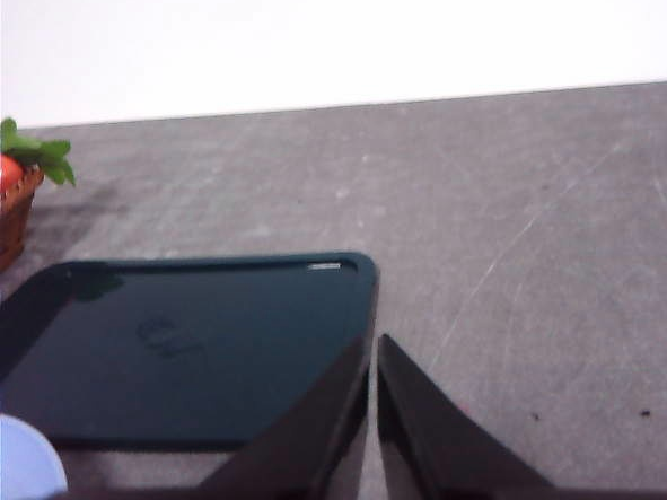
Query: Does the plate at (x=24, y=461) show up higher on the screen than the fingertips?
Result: no
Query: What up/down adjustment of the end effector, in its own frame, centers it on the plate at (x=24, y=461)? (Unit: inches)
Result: down: 4.9
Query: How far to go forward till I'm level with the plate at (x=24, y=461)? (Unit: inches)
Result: 3.4
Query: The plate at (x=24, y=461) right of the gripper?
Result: no
